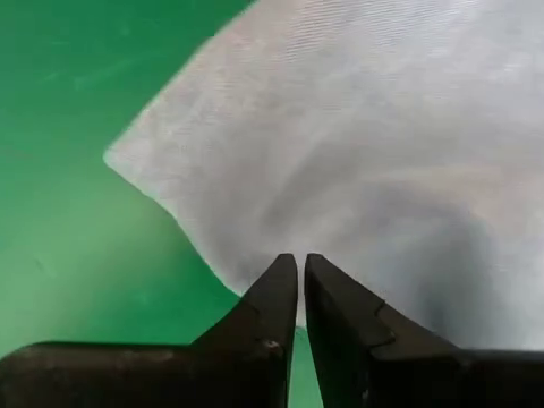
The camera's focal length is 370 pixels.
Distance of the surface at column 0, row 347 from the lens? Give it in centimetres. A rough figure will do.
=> 12 centimetres
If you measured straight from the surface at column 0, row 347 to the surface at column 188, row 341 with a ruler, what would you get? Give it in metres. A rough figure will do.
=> 0.06 metres
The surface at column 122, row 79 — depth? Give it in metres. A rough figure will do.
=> 0.13 metres
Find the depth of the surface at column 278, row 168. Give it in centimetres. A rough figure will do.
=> 13 centimetres
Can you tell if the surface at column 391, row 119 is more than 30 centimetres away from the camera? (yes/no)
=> no
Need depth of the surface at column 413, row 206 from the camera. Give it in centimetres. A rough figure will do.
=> 13 centimetres
